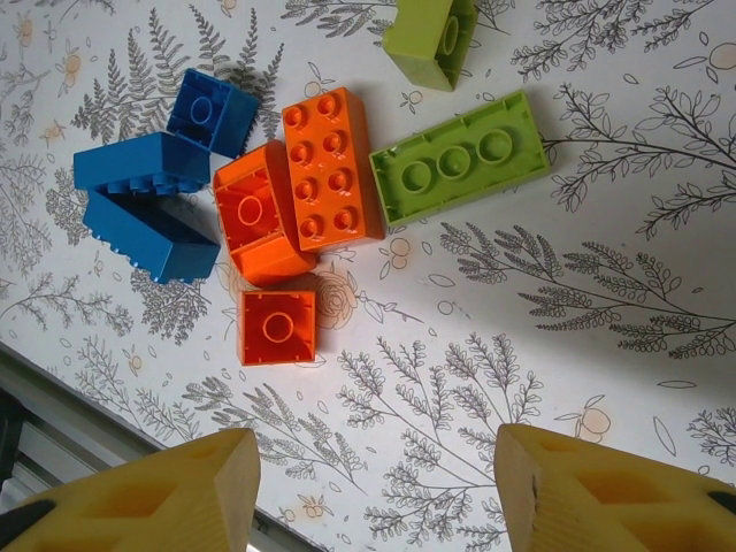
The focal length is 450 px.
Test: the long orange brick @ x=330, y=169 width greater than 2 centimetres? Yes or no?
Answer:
Yes.
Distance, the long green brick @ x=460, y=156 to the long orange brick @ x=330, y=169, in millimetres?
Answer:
53 millimetres.
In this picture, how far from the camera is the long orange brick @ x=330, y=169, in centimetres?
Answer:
18.6 centimetres.
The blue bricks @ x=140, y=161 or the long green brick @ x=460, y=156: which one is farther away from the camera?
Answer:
The blue bricks.
